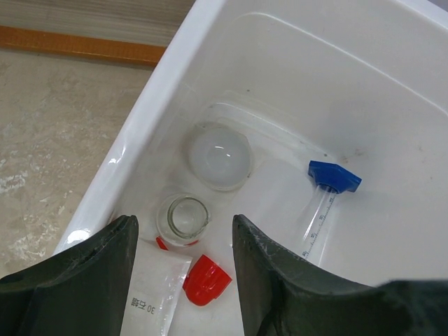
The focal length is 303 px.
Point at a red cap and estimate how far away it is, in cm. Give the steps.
Position in the image: (206, 280)
Edges: (189, 300), (218, 266)
Size in the image = √((218 - 189)² + (300 - 266)²) = 45 px
Actual size ≈ 4.1 cm
Distance from the camera = focal length · actual size / size in the image = 303 · 4.1 / 45 = 27.6 cm
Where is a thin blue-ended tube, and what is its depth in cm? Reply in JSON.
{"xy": [326, 197], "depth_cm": 30.9}
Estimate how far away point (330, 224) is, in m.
0.304
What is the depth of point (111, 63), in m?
0.328
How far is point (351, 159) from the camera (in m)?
0.303
